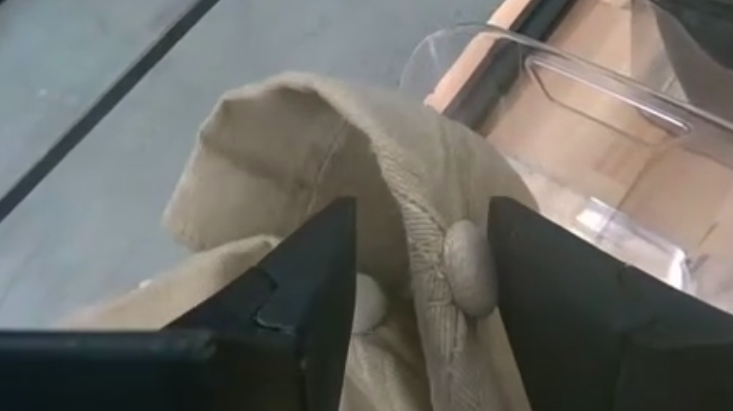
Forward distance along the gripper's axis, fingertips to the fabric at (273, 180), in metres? Approx. 0.054 metres.
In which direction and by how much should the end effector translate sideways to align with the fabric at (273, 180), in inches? 1.6 inches to the left.
